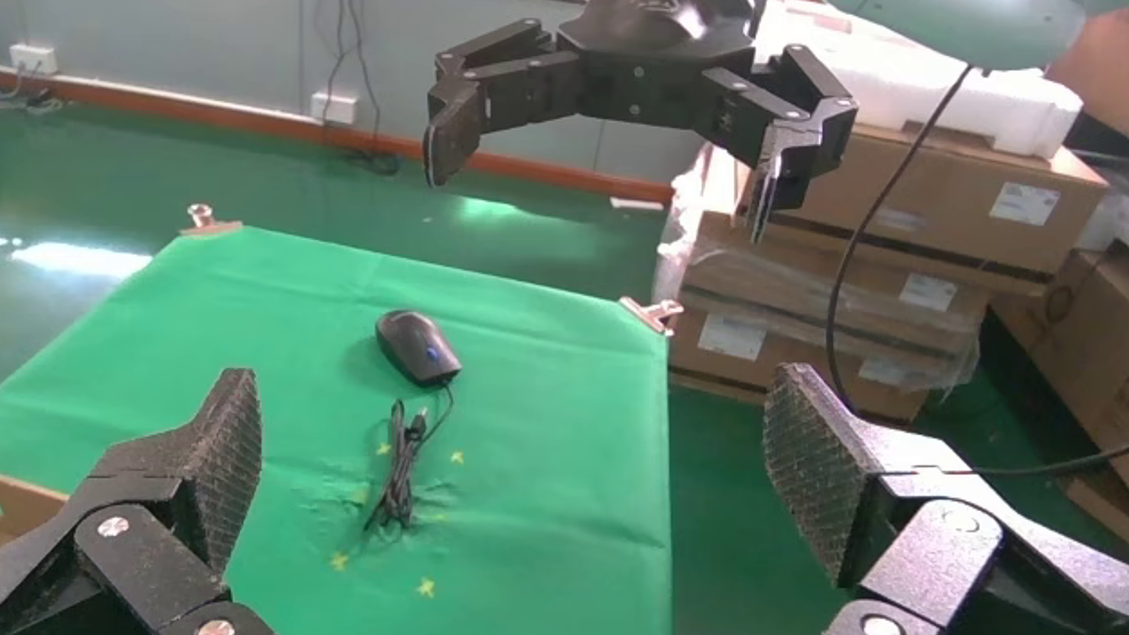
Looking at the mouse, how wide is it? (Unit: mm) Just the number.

60

